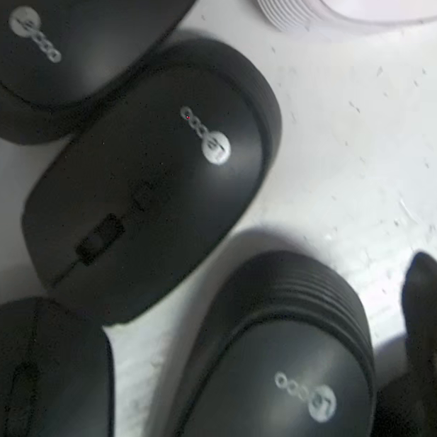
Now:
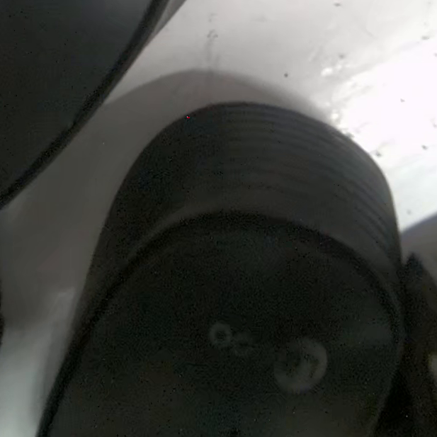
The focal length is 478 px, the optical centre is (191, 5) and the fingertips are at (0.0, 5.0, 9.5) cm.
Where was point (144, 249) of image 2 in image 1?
[241, 329]
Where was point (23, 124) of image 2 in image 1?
[184, 252]
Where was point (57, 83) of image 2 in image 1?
[204, 231]
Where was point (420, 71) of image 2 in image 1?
[379, 242]
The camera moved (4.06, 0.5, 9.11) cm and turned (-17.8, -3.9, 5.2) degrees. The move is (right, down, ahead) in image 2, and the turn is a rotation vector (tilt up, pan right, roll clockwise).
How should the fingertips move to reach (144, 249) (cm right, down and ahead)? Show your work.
Same point in image 1: (241, 329)
Lens distortion: small
Without the rotation = (241, 329) rotated by (17.8, 3.9, -5.2) degrees = (285, 141)
Disparity in x = 285 − 144 = 141 px
Pixels from centre = 285 − 191 = 94 px
Depth = (focal length × move right − pixels from centre × move ahead) ÷ disparity = (478 × 4.06 − 94 × 9.11) ÷ 141 = (1940.68 − 856.34) ÷ 141 = 1084.34 ÷ 141 = 7.7 cm
Right of the camera ≈ -0.8 cm
Down from the camera ≈ 3.7 cm
Offset = (right, down, depth) − fingertips = (-0.8, 3.7, 7.7) − (0.0, 5.0, 9.5) = (-0.8, -1.3, -1.8) cm
Between the fingers? no
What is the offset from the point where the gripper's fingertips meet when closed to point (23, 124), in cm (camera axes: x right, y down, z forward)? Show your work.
Same point in image 1: (184, 252)
Lens distortion: small
Without the rotation = (184, 252) rotated by (17.8, 3.9, -5.2) degrees = (230, 84)
Disparity in x = 230 − 23 = 207 px
Pixels from centre = 230 − 191 = 39 px
Depth = (focal length × move right − pixels from centre × move ahead) ÷ disparity = (478 × 4.06 − 39 × 9.11) ÷ 207 = (1940.68 − 355.29) ÷ 207 = 1585.39 ÷ 207 = 7.7 cm
Right of the camera = (x − centre x) × depth ÷ focal length = (23 − 191) × 7.7 ÷ 478 = -2.7 cm
Down from the camera = (y − centre y) × depth ÷ focal length = (124 − 5) × 7.7 ÷ 478 = 1.9 cm
Offset = (right, down, depth) − fingertips = (-2.7, 1.9, 7.7) − (0.0, 5.0, 9.5) = (-2.7, -3.1, -1.8) cm
Between the fingers? no
